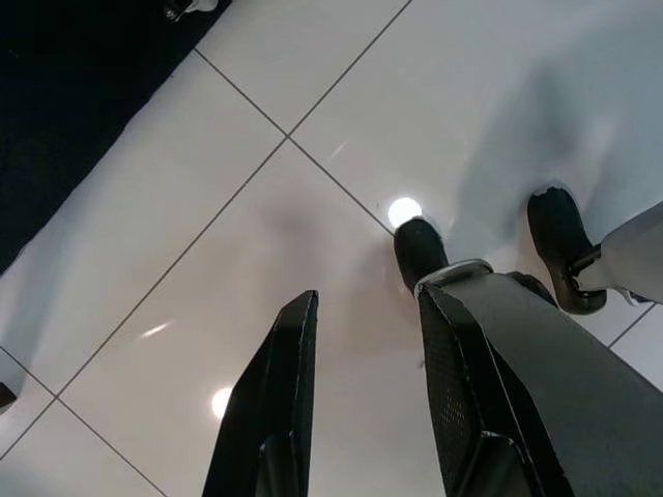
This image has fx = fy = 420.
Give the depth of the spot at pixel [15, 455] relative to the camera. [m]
0.729 m
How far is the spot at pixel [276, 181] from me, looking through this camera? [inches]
25.5 in
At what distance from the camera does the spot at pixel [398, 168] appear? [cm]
63.8 cm
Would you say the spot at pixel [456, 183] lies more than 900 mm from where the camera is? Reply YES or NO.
NO
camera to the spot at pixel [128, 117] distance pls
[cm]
64.3 cm
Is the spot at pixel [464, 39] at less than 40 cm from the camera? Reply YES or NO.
NO
